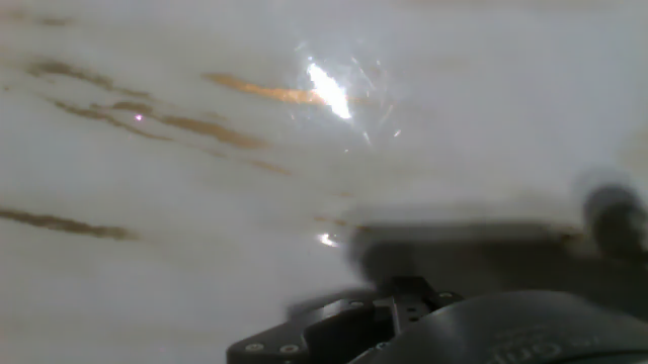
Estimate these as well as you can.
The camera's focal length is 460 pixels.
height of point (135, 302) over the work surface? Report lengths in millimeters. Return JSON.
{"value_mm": 0}
